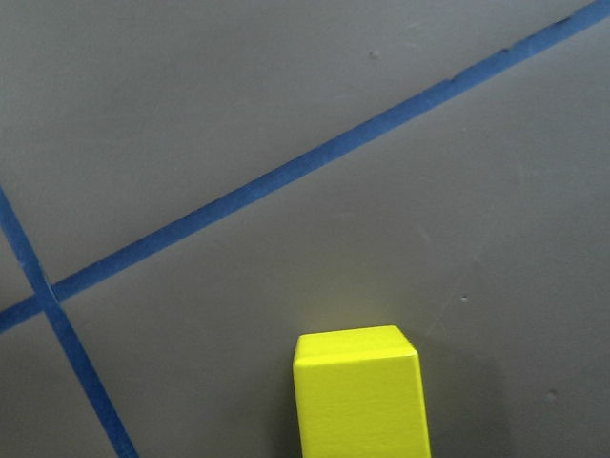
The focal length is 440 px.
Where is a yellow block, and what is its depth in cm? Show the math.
Position in the image: (358, 390)
Edges: (296, 403), (421, 390)
Span in the image = sqrt((421 - 296)^2 + (403 - 390)^2) = 126 px
Actual span ≈ 4.9 cm
Distance = focal length * actual span / span in the image = 440 * 4.9 / 126 = 17.1 cm
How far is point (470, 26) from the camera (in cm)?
22.1
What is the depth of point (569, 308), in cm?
22.0
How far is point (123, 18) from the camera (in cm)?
22.6
